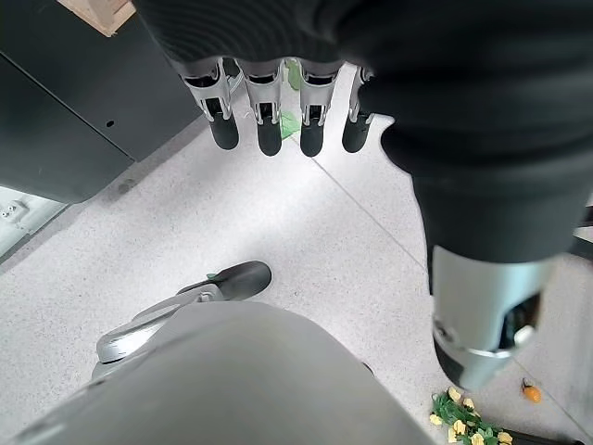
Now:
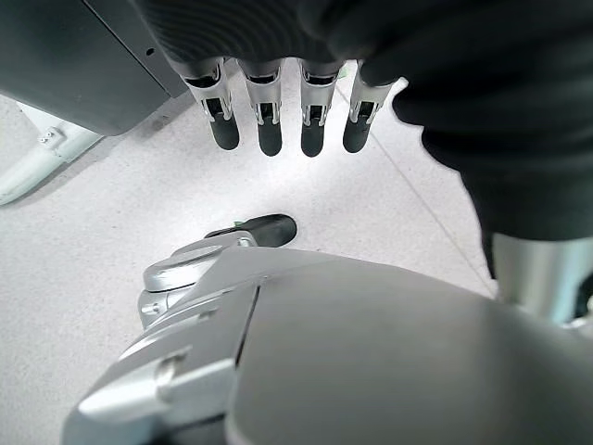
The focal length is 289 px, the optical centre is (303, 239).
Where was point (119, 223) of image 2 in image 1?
[86, 291]
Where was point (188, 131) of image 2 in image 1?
[155, 190]
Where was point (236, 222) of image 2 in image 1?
[209, 275]
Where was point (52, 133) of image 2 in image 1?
[14, 207]
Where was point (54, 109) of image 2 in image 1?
[12, 184]
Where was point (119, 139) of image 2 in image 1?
[84, 206]
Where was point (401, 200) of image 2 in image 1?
[369, 234]
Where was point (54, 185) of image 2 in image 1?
[16, 259]
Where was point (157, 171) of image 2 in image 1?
[125, 232]
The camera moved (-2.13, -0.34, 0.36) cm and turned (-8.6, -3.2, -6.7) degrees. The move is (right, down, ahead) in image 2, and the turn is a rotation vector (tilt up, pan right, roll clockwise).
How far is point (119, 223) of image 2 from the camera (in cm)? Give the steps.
Match in image 1: (86, 291)
Lens distortion: small
With the camera's turn undone = (86, 291) rotated by (8.6, 3.2, 6.7) degrees = (110, 223)
Disparity in x = 110 − 119 = -9 px, too small to triangulate
Depth by eye ≈ 59.0 cm
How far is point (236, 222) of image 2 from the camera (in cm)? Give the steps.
Match in image 1: (209, 275)
Lens distortion: small
With the camera's turn undone = (209, 275) rotated by (8.6, 3.2, 6.7) degrees = (226, 221)
Disparity in x = 226 − 236 = -10 px
Pixels from centre = 226 − 303 = -77 px
Depth = (focal length × move right − pixels from centre × move ahead) ÷ disparity = (289 × (-2.13) − (-77) × 0.36) ÷ (-10) = (-615.57 − (-27.72)) ÷ (-10) = -587.85 ÷ (-10) = 58.8 cm
